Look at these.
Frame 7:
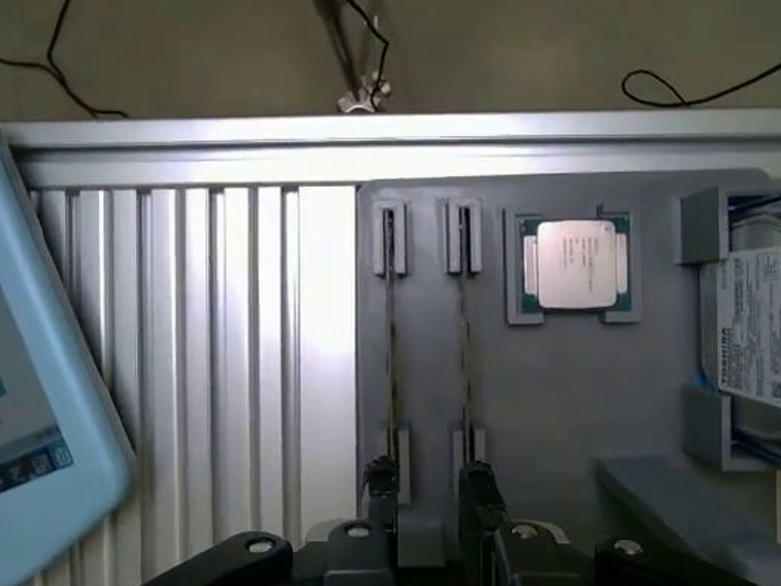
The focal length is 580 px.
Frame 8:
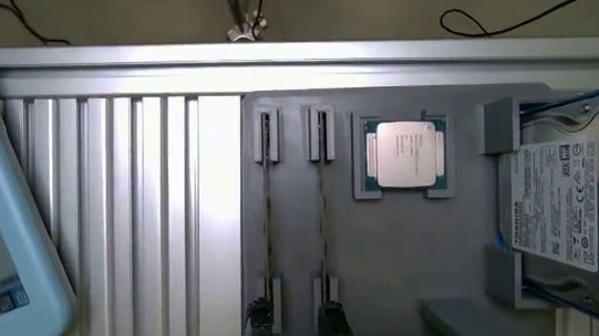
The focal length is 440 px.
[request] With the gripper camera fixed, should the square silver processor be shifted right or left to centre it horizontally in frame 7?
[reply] left
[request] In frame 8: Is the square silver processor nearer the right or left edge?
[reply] right
